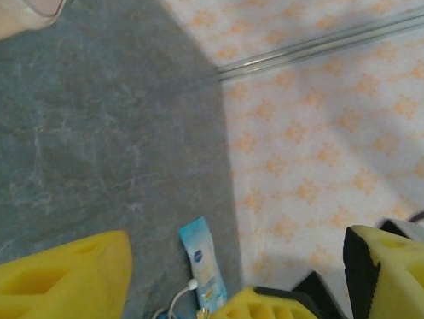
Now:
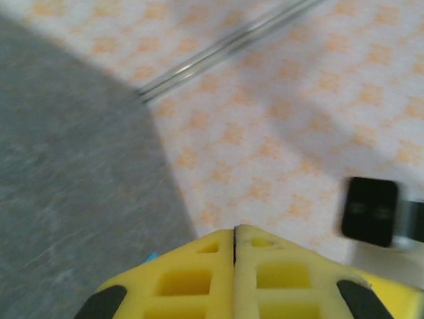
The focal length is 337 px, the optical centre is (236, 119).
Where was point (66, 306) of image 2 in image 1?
[134, 232]
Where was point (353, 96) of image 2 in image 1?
out of view
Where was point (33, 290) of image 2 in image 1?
[115, 208]
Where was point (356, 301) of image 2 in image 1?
on the gripper
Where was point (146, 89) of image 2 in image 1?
[225, 69]
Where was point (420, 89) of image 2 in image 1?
out of view
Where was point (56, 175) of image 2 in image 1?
[146, 121]
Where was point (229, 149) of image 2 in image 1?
[287, 145]
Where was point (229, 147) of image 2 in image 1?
[288, 143]
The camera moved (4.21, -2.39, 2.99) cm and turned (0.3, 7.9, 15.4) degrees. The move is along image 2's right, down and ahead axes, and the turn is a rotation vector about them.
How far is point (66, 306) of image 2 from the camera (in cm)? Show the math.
Match in image 1: (134, 232)
Lens distortion: small
With the camera's turn undone = (134, 232) rotated by (-0.3, -7.9, -15.4) degrees = (118, 270)
Shift in x = 118 - 66 = 52 px
Pixels from centre = 118 - 236 = -118 px
Depth = (focal length * move right - pixels from centre * move ahead) / shift = (337 * 4.21 - (-118) * 2.99) / 52 = (1418.77 - (-352.82)) / 52 = 1771.59 / 52 = 34.1 cm
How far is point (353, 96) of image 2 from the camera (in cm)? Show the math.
Match in image 1: out of view, so can't triangulate
Depth ≈ 72.8 cm
